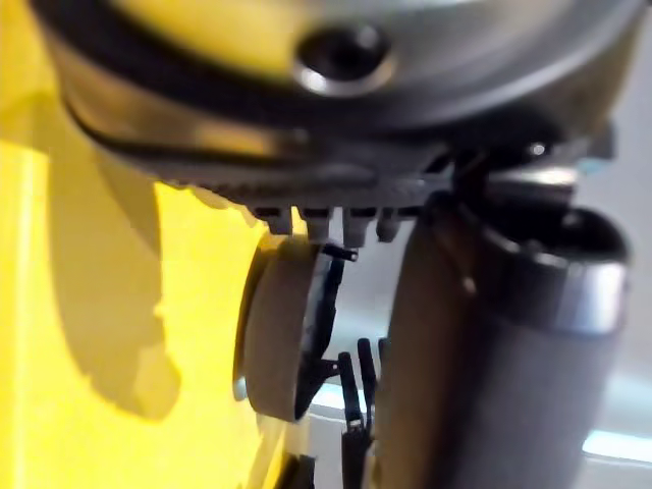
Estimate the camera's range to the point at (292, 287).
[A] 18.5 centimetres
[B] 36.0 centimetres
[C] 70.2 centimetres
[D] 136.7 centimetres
A
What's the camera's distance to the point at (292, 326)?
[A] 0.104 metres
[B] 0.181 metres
B
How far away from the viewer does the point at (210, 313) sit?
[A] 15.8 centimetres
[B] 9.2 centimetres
A
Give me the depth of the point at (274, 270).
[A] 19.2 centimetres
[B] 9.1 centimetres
A
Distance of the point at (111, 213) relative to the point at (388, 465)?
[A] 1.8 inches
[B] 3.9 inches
B
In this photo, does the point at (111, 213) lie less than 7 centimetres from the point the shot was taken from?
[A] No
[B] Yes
A
